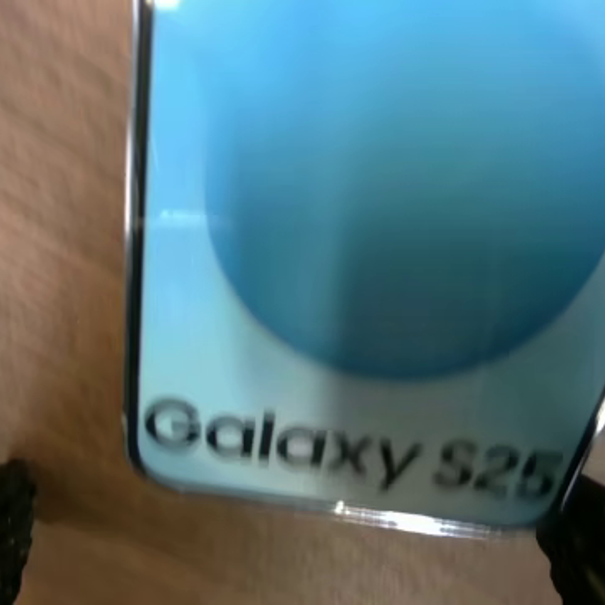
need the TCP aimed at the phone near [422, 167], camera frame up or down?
In the wrist camera frame, the gripper points at the phone by going up.
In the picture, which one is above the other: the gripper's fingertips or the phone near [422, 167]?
The phone near [422, 167] appears above the gripper's fingertips in the picture.
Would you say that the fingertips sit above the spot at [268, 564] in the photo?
Yes.
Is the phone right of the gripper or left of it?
The lateral correction needed for the phone is to the right.
